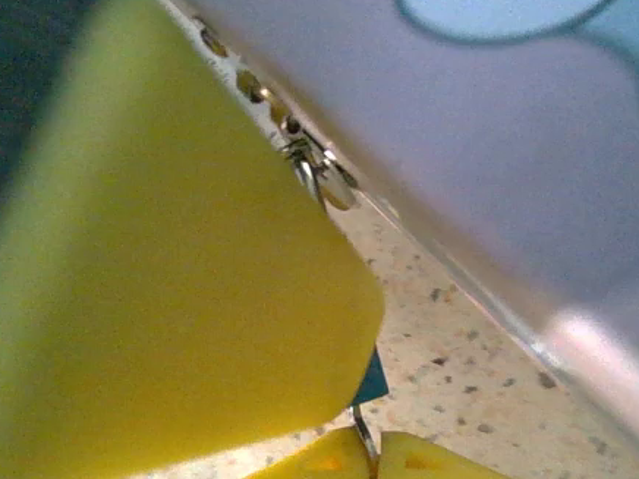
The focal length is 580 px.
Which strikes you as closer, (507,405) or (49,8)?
(49,8)

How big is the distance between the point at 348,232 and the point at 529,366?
5.6cm

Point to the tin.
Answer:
[554,113]

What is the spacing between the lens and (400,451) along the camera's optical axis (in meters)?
0.081

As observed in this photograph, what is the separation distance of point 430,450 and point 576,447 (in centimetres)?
4.2

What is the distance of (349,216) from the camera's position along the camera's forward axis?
15.0cm

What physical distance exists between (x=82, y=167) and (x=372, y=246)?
113 millimetres

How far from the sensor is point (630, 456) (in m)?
0.100

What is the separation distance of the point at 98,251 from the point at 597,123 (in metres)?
0.041

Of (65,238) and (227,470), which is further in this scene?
(227,470)

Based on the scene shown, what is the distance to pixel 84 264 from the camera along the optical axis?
0.034 m

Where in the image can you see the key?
(362, 428)

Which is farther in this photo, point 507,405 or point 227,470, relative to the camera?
point 227,470

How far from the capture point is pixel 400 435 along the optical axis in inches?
3.43

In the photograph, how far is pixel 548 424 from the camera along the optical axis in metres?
0.109

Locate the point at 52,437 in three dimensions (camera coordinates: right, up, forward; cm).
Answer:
(-1.6, -1.2, 3.6)

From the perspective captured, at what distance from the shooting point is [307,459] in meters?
0.080

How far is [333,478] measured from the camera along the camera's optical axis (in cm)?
7.4

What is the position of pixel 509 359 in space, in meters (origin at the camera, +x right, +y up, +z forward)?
(0.040, -0.025, 0.117)
